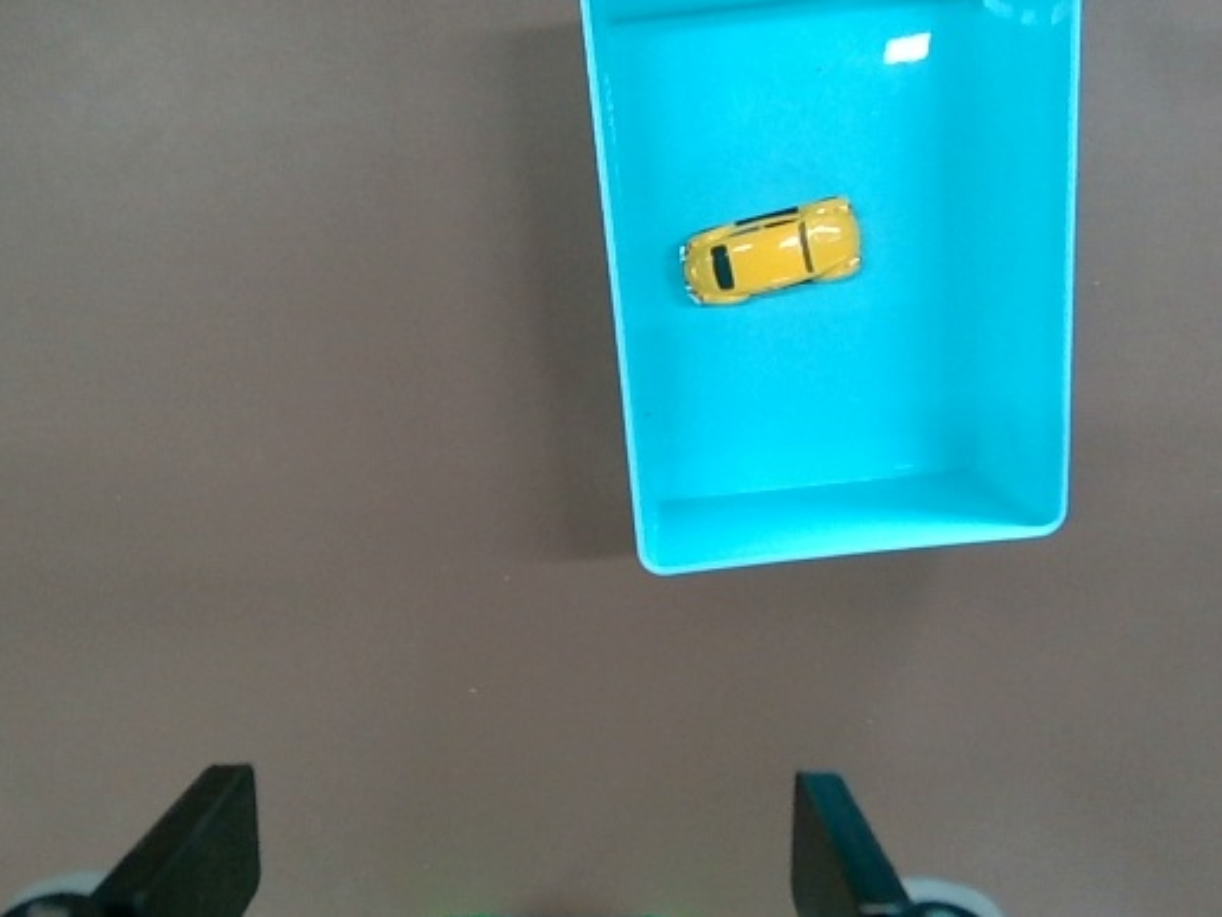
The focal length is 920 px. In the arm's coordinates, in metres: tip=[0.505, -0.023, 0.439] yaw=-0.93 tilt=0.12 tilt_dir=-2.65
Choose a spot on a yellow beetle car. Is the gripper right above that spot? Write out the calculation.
Yellow beetle car: at (742, 259)
Going straight down, the gripper lands at: (581, 388)
Offset right in the picture: about 0.097 m
Offset up in the picture: about 0.081 m
Picture right, in the arm's axes = (cos(yaw), sin(yaw)) = (cos(-0.93), sin(-0.93)) = (0.598, -0.802)
Picture up, in the arm's axes = (-sin(yaw), cos(yaw)) = (0.802, 0.598)
Move = offset right * picture right + offset up * picture up = 0.097 * (0.598, -0.802) + 0.081 * (0.802, 0.598) = (0.123, -0.029) m
New position = tip + move = (0.505, -0.023) + (0.123, -0.029) = (0.628, -0.052) m
Distance to move = sqrt(0.123^2 + (-0.029)^2) = 0.126 m
Lined up (within 0.02 m)? 0.126 >= 0.02, so no
